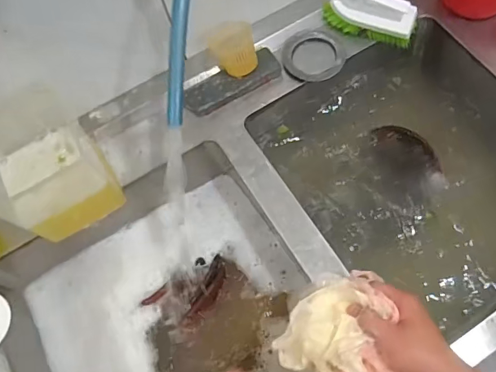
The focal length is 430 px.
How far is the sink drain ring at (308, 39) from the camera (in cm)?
74.5
